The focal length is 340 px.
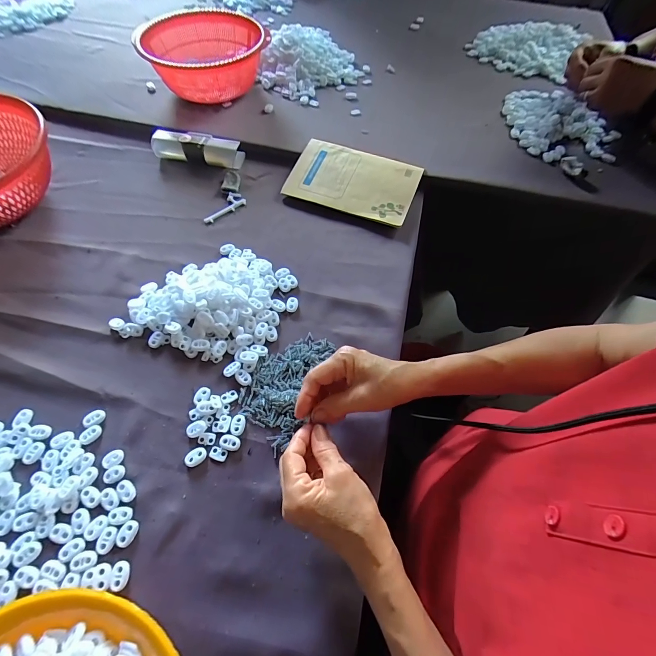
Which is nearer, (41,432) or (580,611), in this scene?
(580,611)

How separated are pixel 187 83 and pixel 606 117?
2.632 feet

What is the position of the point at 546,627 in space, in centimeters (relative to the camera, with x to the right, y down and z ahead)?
(13.2, 18.1, 20.4)

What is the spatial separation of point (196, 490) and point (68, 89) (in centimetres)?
88.2

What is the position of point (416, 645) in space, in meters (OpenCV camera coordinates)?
(0.061, 0.218, 0.231)

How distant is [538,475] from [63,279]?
616mm

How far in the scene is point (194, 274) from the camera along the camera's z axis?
0.45 metres

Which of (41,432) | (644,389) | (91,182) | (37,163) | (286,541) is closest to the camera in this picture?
(644,389)

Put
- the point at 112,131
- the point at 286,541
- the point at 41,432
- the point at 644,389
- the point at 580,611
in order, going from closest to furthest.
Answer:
the point at 580,611 < the point at 644,389 < the point at 286,541 < the point at 41,432 < the point at 112,131

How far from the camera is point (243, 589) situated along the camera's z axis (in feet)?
1.01

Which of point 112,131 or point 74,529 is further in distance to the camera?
point 112,131

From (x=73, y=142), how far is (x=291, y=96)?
434mm

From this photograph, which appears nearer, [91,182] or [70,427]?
[70,427]

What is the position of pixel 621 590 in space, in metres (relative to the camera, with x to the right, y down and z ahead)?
(0.155, 0.139, 0.179)

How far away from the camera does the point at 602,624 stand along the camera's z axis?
0.587ft

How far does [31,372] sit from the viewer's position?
0.41 meters

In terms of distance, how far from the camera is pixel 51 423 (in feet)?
1.24

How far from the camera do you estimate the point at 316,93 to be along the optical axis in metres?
0.71

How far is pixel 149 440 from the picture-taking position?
0.37m

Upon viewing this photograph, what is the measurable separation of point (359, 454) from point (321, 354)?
126mm

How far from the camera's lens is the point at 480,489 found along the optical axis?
0.30 metres

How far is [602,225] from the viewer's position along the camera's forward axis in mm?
654

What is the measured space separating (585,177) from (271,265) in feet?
1.84
